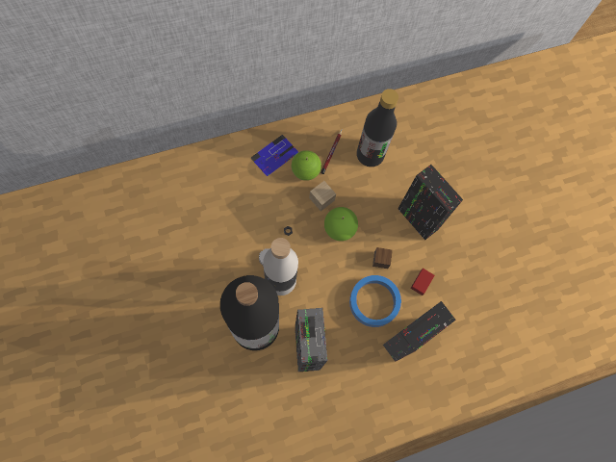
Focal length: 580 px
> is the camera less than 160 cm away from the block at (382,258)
Yes
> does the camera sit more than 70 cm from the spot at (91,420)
Yes
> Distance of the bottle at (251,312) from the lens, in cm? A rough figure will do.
83 cm
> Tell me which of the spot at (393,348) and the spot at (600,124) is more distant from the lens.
The spot at (600,124)
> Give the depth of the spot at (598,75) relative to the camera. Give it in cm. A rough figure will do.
131 cm
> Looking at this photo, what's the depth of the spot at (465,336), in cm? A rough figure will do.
111 cm
